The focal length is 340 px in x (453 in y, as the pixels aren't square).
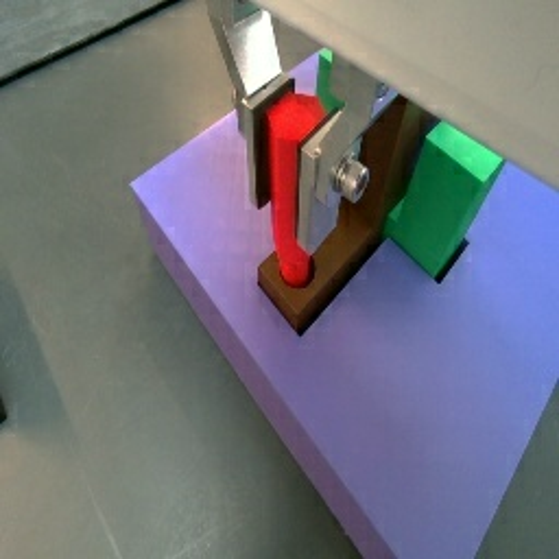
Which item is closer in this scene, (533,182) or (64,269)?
(533,182)

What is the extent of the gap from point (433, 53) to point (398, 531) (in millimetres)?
134

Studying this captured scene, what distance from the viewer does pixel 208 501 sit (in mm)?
191

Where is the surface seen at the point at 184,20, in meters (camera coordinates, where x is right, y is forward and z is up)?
(-0.107, 0.406, 0.233)

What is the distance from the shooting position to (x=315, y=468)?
0.169m

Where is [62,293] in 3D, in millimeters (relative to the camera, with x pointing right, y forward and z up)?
(-154, 246, -8)

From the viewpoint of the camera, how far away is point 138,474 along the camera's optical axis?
196mm

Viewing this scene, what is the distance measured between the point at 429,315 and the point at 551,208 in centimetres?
11.1

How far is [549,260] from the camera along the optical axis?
19.7 centimetres

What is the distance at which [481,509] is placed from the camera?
0.464 feet

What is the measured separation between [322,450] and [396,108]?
0.117 metres

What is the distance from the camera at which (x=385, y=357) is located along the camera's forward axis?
170 mm

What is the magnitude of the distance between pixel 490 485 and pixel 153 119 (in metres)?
0.333

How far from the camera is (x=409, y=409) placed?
0.521ft

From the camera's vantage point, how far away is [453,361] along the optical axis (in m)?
0.169

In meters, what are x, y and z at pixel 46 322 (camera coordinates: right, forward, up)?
(-0.158, 0.236, -0.022)

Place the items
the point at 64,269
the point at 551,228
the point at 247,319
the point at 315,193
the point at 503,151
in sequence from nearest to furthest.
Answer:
the point at 503,151 < the point at 315,193 < the point at 247,319 < the point at 551,228 < the point at 64,269

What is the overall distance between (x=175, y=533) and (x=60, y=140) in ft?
0.920

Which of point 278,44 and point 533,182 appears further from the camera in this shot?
point 278,44

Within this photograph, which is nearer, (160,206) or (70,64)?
(160,206)

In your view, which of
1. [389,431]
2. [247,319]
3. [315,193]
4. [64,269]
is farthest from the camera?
[64,269]

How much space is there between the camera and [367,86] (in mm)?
94

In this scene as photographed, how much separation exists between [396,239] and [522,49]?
0.148 meters
